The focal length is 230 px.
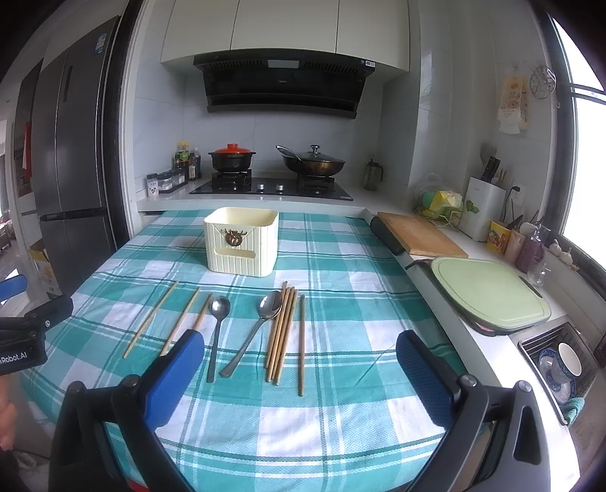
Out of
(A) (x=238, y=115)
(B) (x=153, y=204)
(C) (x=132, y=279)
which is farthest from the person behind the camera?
(A) (x=238, y=115)

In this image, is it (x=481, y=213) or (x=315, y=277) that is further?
(x=481, y=213)

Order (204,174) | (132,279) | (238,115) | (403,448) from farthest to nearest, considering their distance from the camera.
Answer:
(204,174) > (238,115) > (132,279) > (403,448)

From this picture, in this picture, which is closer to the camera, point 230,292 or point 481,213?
point 230,292

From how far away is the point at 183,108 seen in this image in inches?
44.02

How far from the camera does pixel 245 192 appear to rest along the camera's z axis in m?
1.008

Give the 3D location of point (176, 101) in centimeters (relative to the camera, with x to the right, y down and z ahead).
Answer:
(-73.3, -95.8, 100.5)

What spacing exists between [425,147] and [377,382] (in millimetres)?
1030

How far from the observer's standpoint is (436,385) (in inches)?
2.64

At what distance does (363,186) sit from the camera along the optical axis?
4.441 ft

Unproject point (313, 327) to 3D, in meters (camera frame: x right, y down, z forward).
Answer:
(0.025, 0.119, 0.409)

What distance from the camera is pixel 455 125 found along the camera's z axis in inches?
29.98

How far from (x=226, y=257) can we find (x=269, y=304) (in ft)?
0.544

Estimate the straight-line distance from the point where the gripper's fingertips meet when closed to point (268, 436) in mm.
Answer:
205

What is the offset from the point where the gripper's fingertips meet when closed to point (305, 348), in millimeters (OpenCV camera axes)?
(9, 106, 236)

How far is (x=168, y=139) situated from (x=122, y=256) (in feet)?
2.843

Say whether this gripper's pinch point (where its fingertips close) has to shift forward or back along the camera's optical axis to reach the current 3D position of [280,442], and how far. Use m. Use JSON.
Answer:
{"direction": "forward", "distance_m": 0.089}

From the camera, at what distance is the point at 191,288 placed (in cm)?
47.3

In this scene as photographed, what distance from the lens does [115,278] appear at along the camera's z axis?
1.519 feet

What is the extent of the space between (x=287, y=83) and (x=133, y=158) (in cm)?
87.6

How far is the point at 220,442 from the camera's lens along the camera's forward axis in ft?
0.674

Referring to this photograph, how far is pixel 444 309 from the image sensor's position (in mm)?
393

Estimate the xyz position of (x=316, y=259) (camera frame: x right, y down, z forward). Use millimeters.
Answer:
(47, -6, 631)

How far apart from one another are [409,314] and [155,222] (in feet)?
3.019

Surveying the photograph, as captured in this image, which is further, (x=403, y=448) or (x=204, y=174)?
(x=204, y=174)

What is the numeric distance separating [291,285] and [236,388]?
0.276m

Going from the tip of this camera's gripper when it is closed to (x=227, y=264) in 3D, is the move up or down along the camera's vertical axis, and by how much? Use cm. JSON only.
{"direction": "up", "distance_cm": 3.0}
